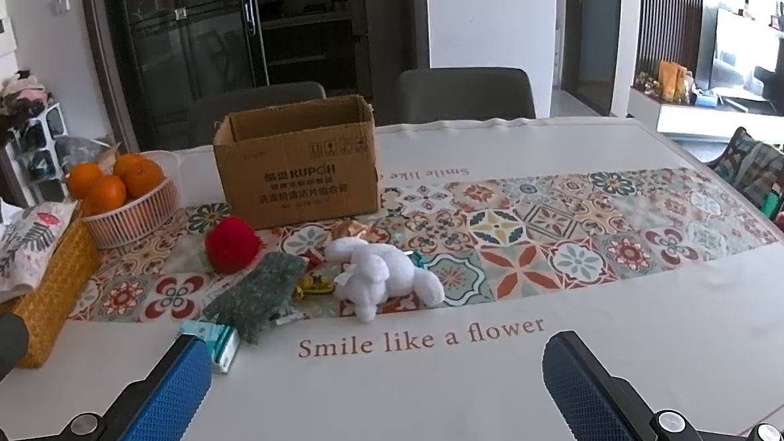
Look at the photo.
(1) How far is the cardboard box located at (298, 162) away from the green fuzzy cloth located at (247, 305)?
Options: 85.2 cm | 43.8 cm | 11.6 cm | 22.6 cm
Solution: 22.6 cm
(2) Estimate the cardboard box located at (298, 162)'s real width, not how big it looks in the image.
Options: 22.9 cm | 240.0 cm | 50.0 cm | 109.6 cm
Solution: 22.9 cm
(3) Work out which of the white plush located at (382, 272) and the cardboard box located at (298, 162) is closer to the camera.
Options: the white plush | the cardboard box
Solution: the white plush
